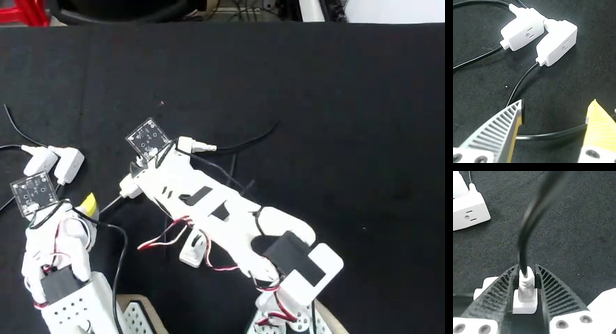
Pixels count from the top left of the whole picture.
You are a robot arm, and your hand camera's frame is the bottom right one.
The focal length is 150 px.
A straight line from the surface at (461, 182) to the white held plug near (523, 304) would be 159 mm long.
The camera is separated from the white held plug near (523, 304) by 131 mm.
The camera sees the surface at (532, 284) at a depth of 122 mm.
The distance between the lens and the surface at (491, 218) is 195 mm.
